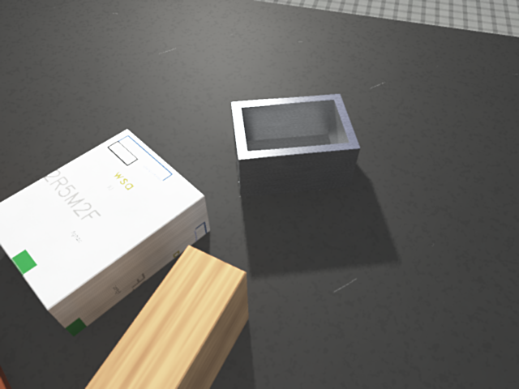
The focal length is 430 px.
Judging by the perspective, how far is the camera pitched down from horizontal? 52°
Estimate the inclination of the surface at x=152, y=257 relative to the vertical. 0°
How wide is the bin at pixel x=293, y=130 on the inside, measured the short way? 5.4 cm
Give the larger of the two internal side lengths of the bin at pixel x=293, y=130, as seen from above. 8.4 cm
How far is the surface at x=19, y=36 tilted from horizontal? 0°
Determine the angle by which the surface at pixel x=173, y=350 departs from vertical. 90°
